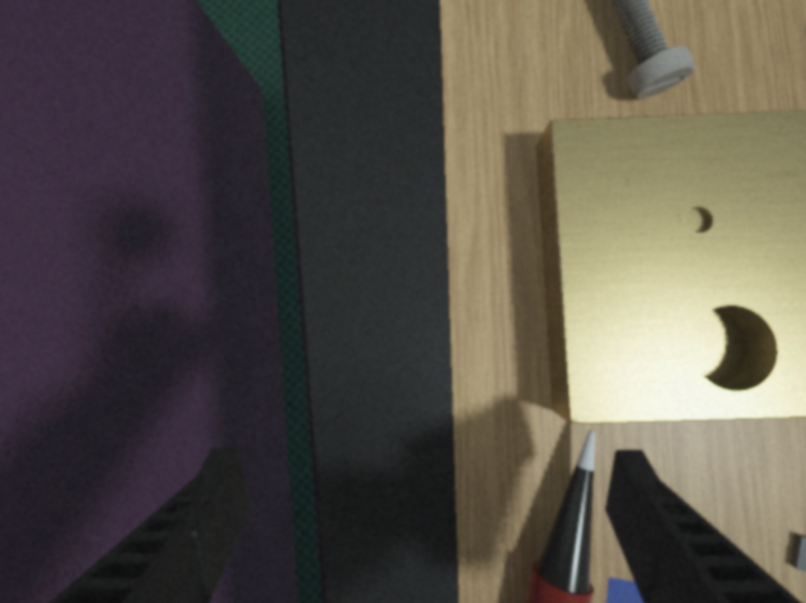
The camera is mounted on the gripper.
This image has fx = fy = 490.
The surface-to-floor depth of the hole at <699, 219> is 0.003 m.
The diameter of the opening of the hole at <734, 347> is 0.024 m.
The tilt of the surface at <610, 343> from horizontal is 0 deg.
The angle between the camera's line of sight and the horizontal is 85 deg.
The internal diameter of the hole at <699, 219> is 0.008 m.
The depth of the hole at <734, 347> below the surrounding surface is 0.014 m.
